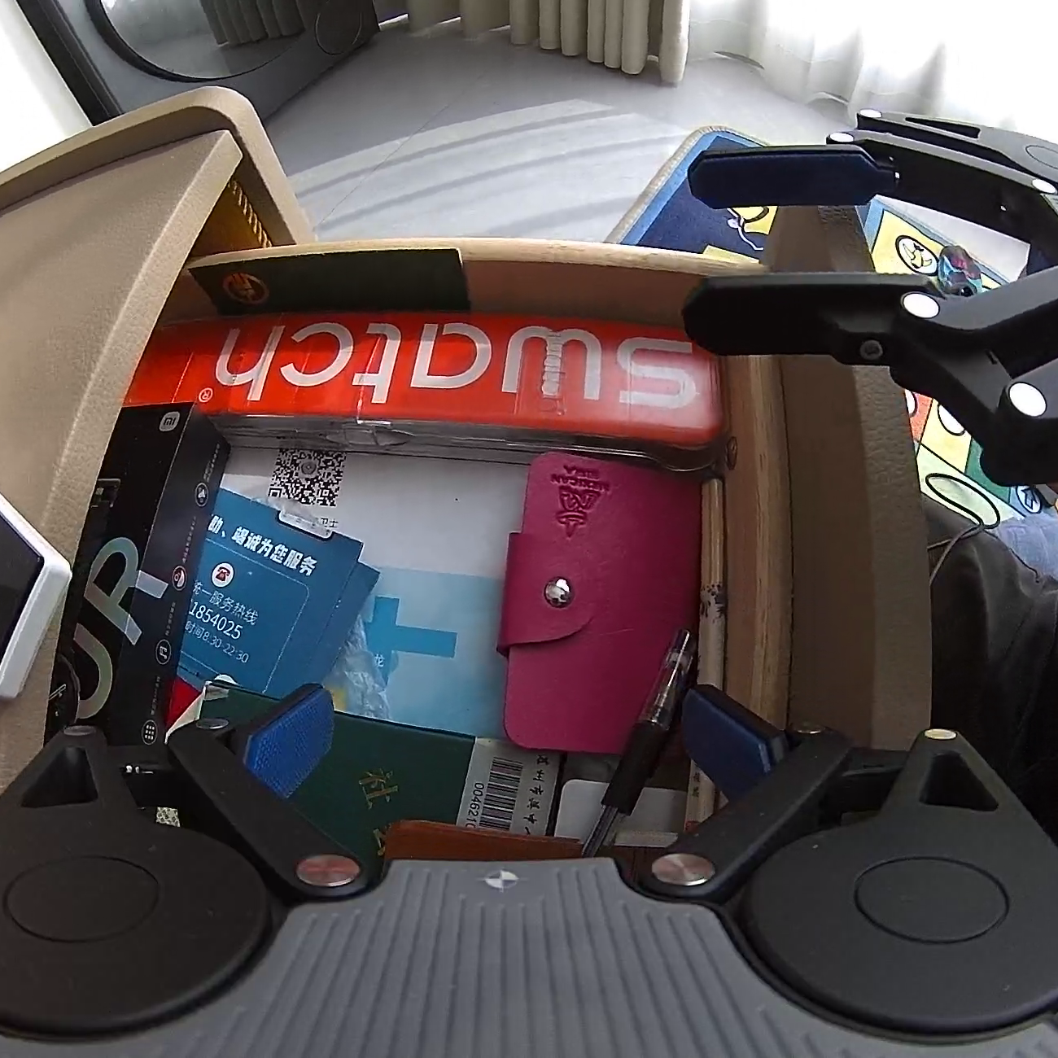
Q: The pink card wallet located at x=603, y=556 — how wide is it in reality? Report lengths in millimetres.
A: The width of the pink card wallet located at x=603, y=556 is 67 millimetres.
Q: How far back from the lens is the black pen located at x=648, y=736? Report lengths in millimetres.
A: Looking through the camera, the black pen located at x=648, y=736 is about 179 millimetres away.
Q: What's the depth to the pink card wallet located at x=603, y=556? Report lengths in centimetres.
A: Relative to the camera, the pink card wallet located at x=603, y=556 sits at a depth of 20.4 centimetres.
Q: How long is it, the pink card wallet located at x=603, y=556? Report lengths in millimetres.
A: The object referred to as the pink card wallet located at x=603, y=556 is roughly 100 millimetres long.
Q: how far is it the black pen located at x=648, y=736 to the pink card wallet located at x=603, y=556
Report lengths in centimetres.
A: The vector from the black pen located at x=648, y=736 to the pink card wallet located at x=603, y=556 has a length of 6.2 centimetres.
